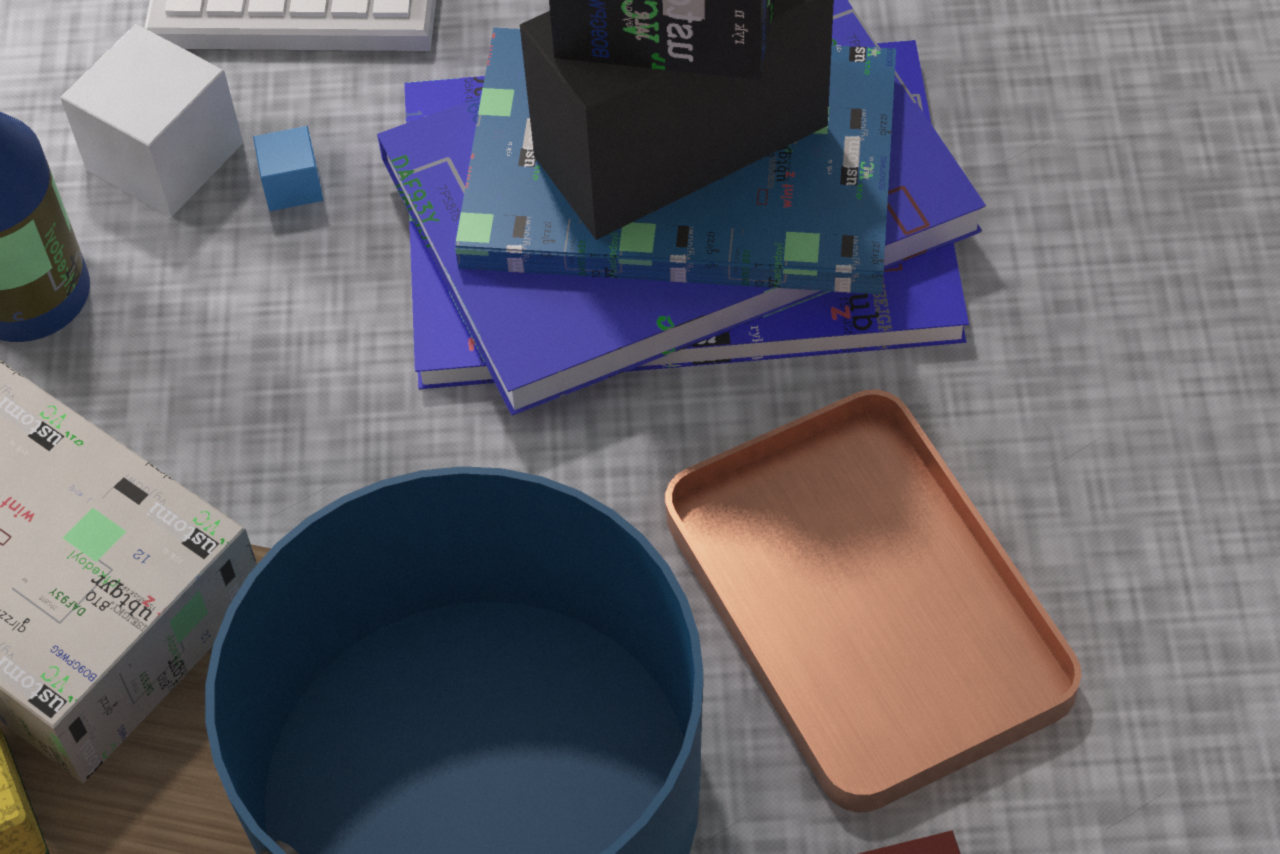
**Camera distance of the block near (288, 168)?
A: 105 cm
B: 50 cm
C: 24 cm**
A

**Checking: how far is the tray near (870, 599) from my camera right now?
A: 289 cm
B: 165 cm
C: 95 cm
D: 504 cm**
C

**Tell me how far it is between the cube near (153, 119) and the spot at (31, 420).
A: 5 cm
B: 3 cm
C: 15 cm
D: 9 cm**
C

**what depth is the cube near (153, 119) at
A: 47 cm
B: 10 cm
C: 103 cm
D: 22 cm**
C

